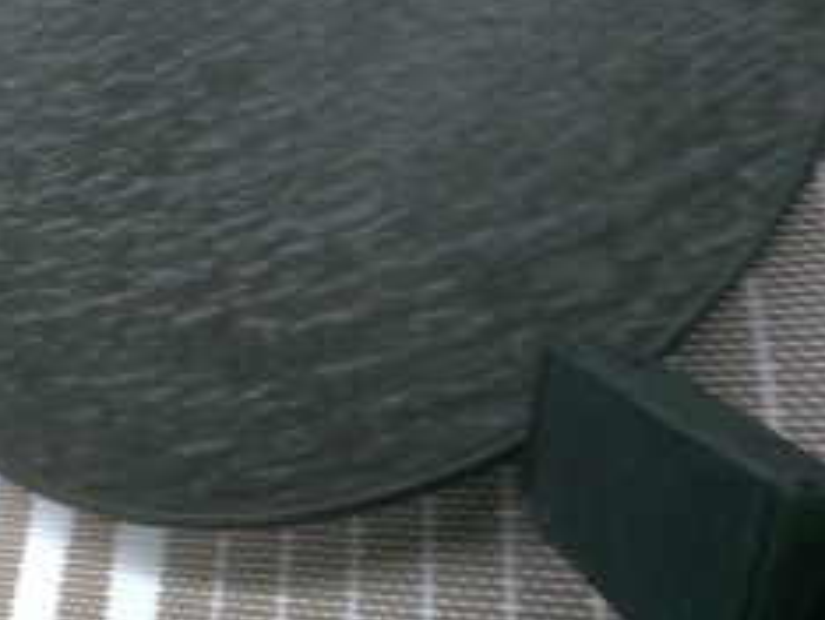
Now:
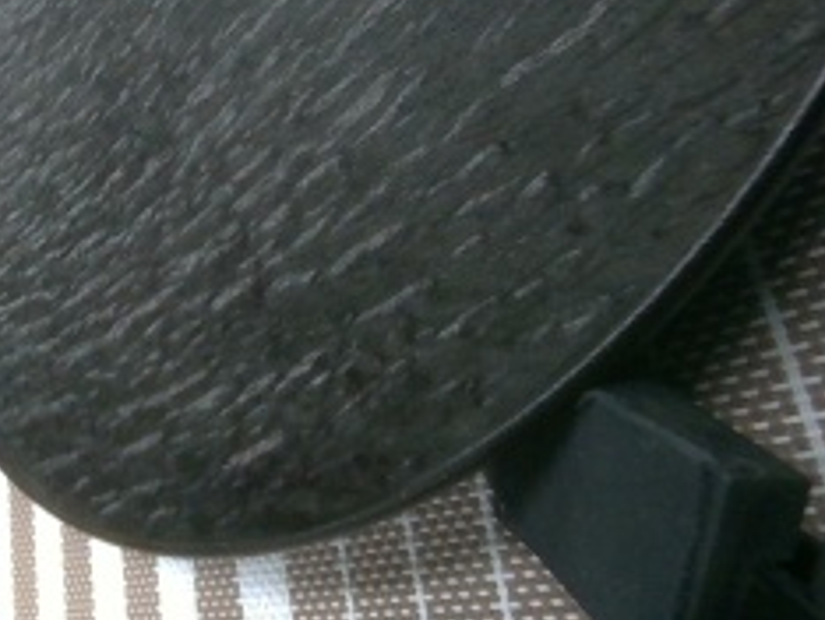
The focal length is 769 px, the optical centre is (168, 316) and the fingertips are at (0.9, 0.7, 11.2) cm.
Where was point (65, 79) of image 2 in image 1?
[72, 74]
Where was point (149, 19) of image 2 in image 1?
[176, 62]
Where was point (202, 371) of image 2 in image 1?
[153, 370]
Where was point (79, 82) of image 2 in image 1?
[86, 83]
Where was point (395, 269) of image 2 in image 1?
[353, 343]
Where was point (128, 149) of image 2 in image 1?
[121, 161]
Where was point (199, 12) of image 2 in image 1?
[226, 77]
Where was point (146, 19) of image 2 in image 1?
[172, 60]
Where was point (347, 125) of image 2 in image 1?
[335, 220]
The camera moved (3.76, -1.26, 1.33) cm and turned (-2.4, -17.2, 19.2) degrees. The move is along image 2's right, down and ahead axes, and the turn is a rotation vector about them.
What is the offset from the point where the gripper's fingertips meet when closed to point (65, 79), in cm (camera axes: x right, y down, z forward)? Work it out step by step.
In image 1: (72, 74)
Lens distortion: small
Without the rotation = (72, 74) rotated by (2.4, 17.2, -19.2) degrees = (220, 47)
Parallax in x = 220 - 65 = 155 px
Pixels from centre = 220 - 168 = 52 px
Depth = (focal length · move right - pixels from centre · move ahead) / parallax = (769 · 3.76 - 52 · 1.33) / 155 = (2891.44 - 69.16) / 155 = 2822.28 / 155 = 18.2 cm
Right of the camera = (x - centre x) · depth / focal length = (65 - 168) · 18.2 / 769 = -2.4 cm
Down from the camera = (y - centre y) · depth / focal length = (79 - 316) · 18.2 / 769 = -5.6 cm
Offset = (right, down, depth) - fingertips = (-2.4, -5.6, 18.2) - (0.9, 0.7, 11.2) = (-3.3, -6.3, 7.0) cm
Would the fingertips close on that exact spot? no
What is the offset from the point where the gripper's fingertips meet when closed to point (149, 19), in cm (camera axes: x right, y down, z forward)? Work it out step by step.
In image 1: (176, 62)
Lens distortion: small
Without the rotation = (176, 62) rotated by (2.4, 17.2, -19.2) degrees = (316, -10)
Parallax in x = 316 - 149 = 167 px
Pixels from centre = 316 - 168 = 148 px
Depth = (focal length · move right - pixels from centre · move ahead) / parallax = (769 · 3.76 - 148 · 1.33) / 167 = (2891.44 - 196.84) / 167 = 2694.6 / 167 = 16.1 cm
Right of the camera = (x - centre x) · depth / focal length = (149 - 168) · 16.1 / 769 = -0.4 cm
Down from the camera = (y - centre y) · depth / focal length = (19 - 316) · 16.1 / 769 = -6.2 cm
Offset = (right, down, depth) - fingertips = (-0.4, -6.2, 16.1) - (0.9, 0.7, 11.2) = (-1.3, -6.9, 4.9) cm
Would the fingertips close on that exact spot? no
